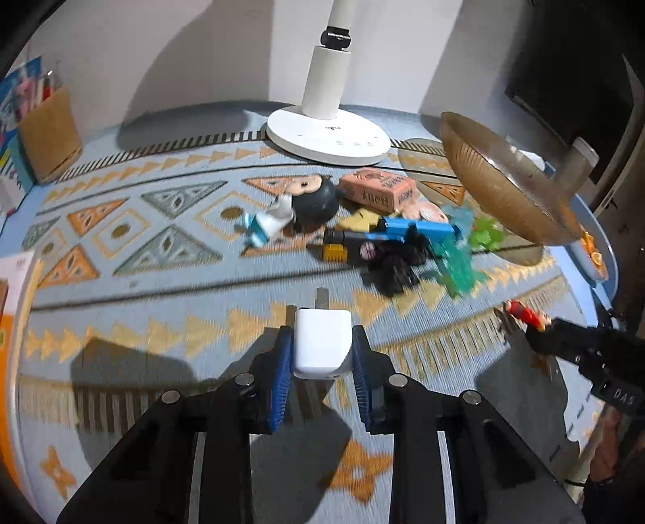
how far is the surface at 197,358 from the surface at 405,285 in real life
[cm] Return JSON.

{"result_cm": 13.8}

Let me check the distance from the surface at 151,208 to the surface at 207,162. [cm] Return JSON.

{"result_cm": 7.8}

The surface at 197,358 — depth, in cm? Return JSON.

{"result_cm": 11.7}

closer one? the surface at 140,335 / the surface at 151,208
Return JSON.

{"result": "surface at 140,335"}

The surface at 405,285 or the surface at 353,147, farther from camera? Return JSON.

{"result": "surface at 353,147"}

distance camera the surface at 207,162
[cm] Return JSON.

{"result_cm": 21.6}

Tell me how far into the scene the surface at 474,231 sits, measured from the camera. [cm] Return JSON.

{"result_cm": 21.4}

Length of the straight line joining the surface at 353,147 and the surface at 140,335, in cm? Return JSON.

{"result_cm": 25.8}

